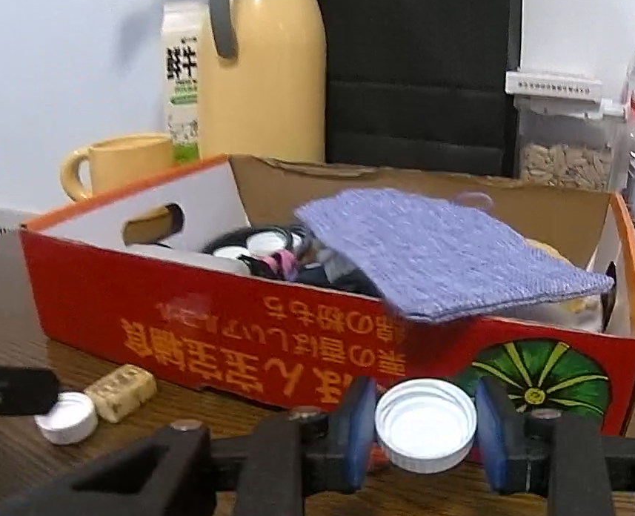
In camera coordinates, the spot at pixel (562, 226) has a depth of 14.7 in.
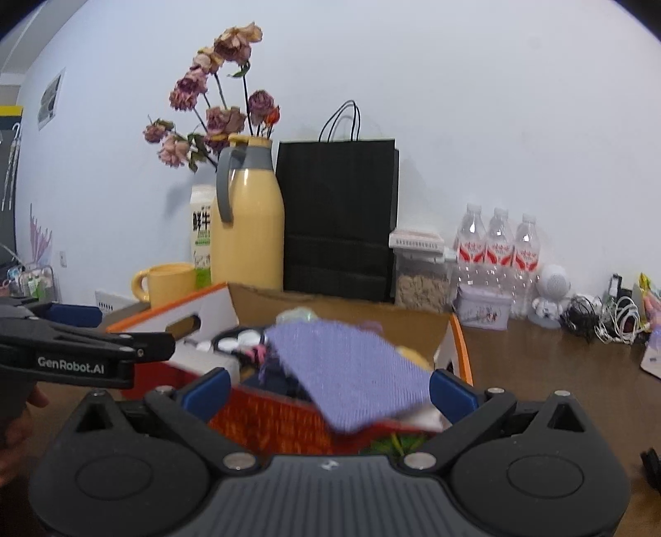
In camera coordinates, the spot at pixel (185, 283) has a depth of 19.4 in.
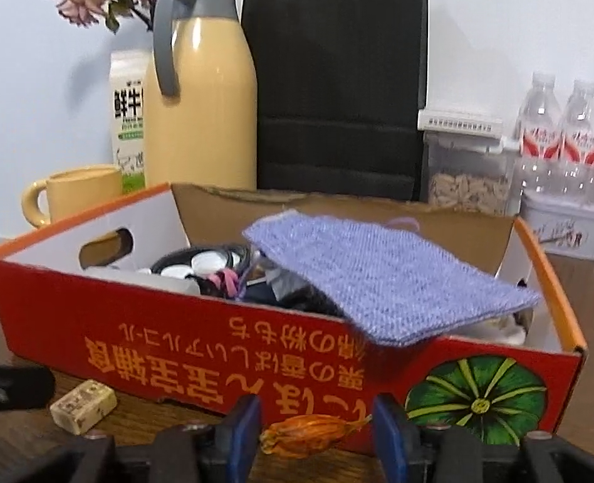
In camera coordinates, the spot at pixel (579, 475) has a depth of 2.6 in.
